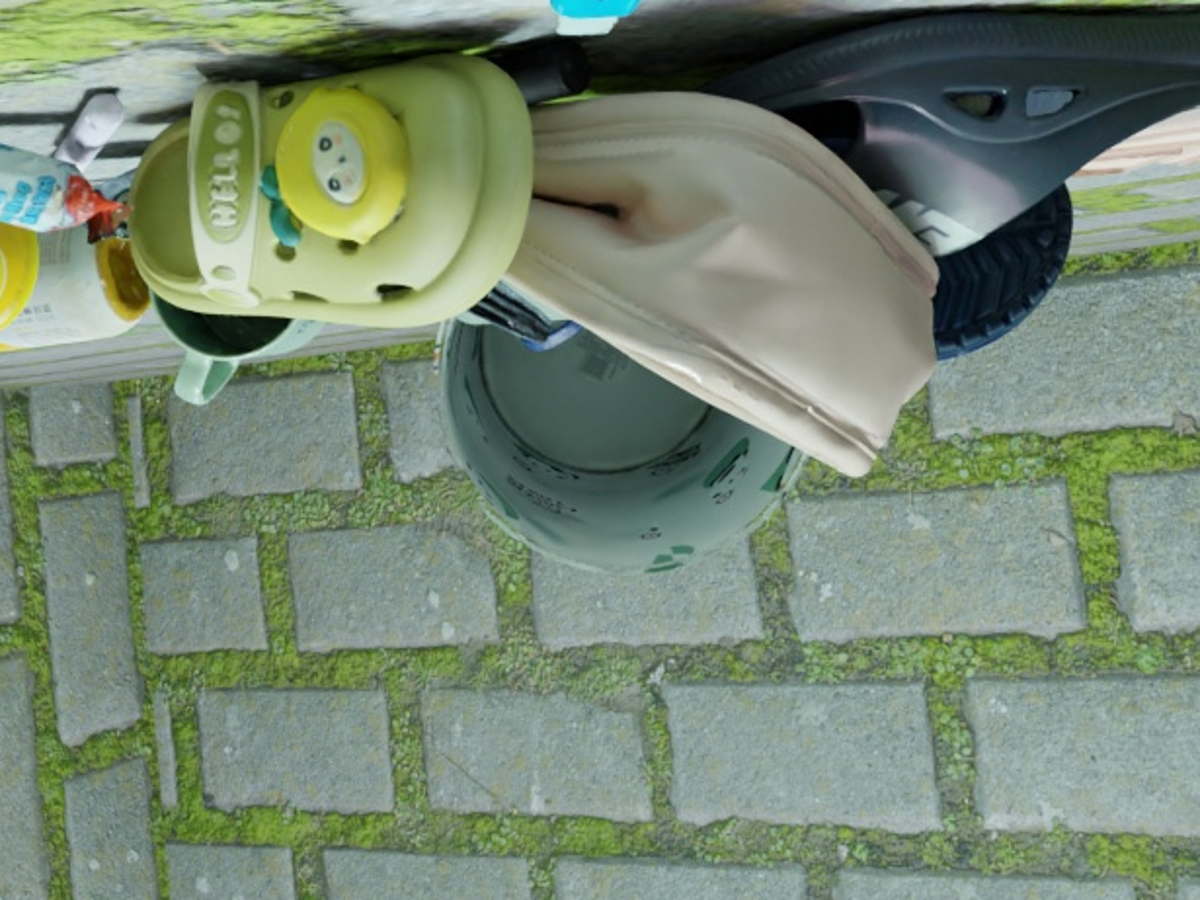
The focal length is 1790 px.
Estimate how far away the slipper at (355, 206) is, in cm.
61.5
